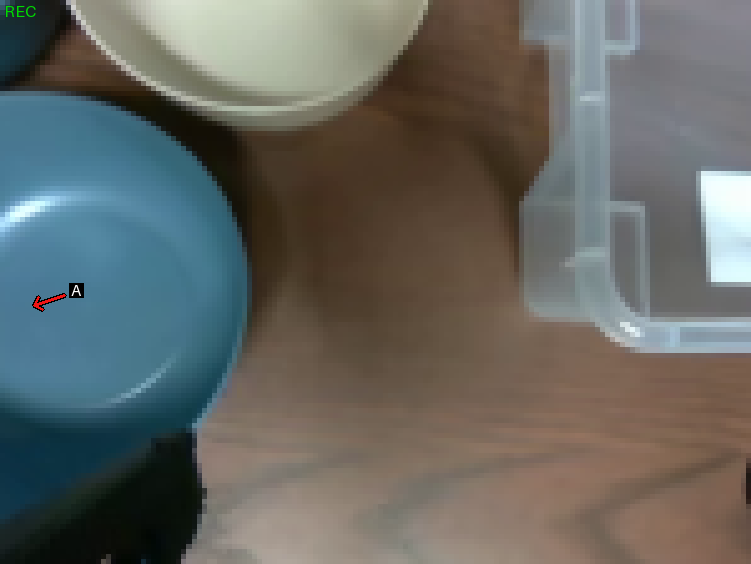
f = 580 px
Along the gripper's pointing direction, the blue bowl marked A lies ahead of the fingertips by 16 cm.
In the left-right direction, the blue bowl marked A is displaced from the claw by 20 cm left.
